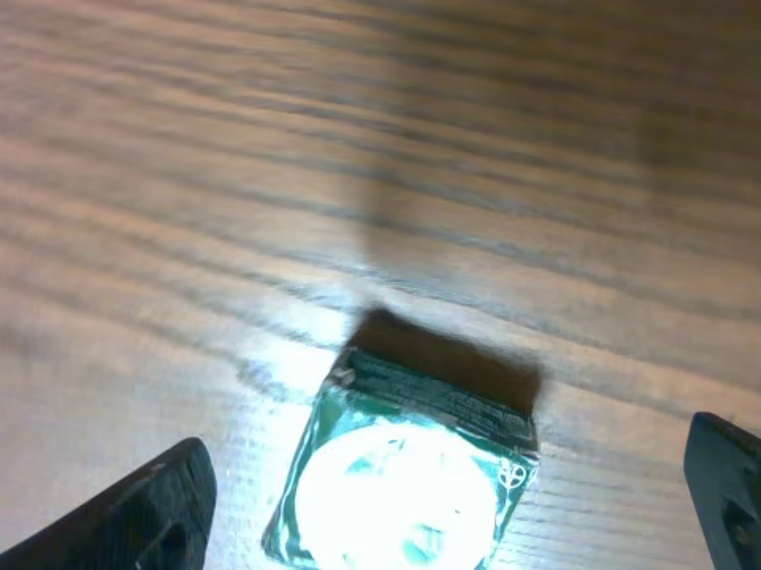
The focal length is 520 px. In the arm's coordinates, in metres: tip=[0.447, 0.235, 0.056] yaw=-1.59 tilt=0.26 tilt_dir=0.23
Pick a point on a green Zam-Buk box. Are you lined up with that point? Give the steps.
Green Zam-Buk box: at (416, 464)
Spot straight below the gripper: (449, 361)
Offset right in the picture ≈ -0.008 m
Offset up in the picture ≈ -0.019 m
Picture right, in the arm's axes = (cos(yaw), sin(yaw)) = (cos(-1.59), sin(-1.59)) = (-0.019, -1.000)
Picture up, in the arm's axes = (-sin(yaw), cos(yaw)) = (1.000, -0.019)
Move = offset right × picture right + offset up × picture up = -0.008 × (-0.019, -1.000) + (-0.019) × (1.000, -0.019) = (-0.019, 0.008) m
Target = tip + move = (0.447, 0.235) + (-0.019, 0.008) = (0.428, 0.243) m
Distance to move = √((-0.019)² + 0.008²) = 0.021 m
Lined up (within 0.02 m)? 0.021 ≥ 0.02, so no
